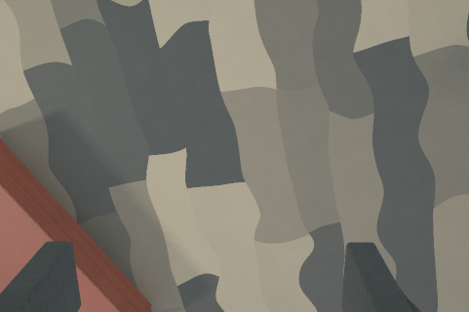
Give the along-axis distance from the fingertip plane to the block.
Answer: The block: 7.0 cm.
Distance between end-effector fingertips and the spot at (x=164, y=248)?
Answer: It measures 11.1 cm.
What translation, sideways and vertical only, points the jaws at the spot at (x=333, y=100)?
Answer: Adjust 5.0 cm right and 2.8 cm up.
